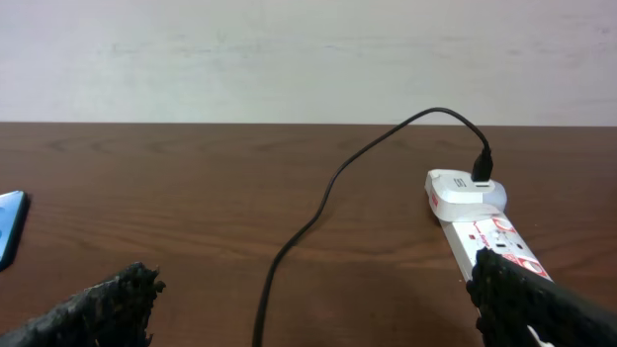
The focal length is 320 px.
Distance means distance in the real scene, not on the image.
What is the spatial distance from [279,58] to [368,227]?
35.1 cm

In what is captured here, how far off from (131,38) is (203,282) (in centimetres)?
48.3

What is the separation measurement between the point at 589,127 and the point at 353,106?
16.40 inches

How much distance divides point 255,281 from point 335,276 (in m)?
0.076

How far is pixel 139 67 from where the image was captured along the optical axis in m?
0.589

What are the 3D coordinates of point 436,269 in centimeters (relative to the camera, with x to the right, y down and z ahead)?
(12.3, 9.2, 30.9)

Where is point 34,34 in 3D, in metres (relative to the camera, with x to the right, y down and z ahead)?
(-0.503, -0.256, 0.572)

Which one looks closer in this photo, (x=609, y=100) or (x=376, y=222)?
(x=376, y=222)

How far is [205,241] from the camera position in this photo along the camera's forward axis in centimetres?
35.0

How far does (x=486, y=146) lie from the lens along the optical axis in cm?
31.9

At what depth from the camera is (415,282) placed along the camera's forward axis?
0.974ft

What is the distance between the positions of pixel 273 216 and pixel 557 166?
409 millimetres

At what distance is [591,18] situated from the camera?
1.635 feet

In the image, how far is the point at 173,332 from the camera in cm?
26.1

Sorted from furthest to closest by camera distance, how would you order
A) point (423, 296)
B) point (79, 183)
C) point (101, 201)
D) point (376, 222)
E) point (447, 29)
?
point (447, 29)
point (79, 183)
point (101, 201)
point (376, 222)
point (423, 296)

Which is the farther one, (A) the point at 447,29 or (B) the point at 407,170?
(A) the point at 447,29

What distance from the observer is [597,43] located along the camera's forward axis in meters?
0.515

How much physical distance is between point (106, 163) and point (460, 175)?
0.513m

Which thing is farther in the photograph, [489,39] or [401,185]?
[489,39]

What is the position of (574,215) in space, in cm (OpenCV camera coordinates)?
(30.5, 4.7, 37.0)

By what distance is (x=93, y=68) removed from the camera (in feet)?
1.953

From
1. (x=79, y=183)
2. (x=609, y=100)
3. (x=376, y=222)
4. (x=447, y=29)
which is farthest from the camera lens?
(x=609, y=100)

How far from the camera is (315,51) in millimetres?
552
